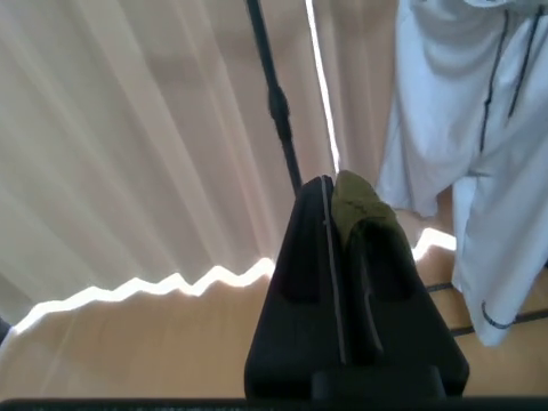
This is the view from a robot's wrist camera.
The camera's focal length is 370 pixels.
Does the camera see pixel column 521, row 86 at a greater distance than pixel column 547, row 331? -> Nope.
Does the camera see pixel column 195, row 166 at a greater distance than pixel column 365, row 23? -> Yep.
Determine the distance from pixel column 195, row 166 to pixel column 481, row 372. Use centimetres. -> 98.1 cm.
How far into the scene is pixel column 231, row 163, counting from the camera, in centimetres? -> 109.5 cm.
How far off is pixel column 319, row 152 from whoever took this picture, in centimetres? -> 104.6 cm.
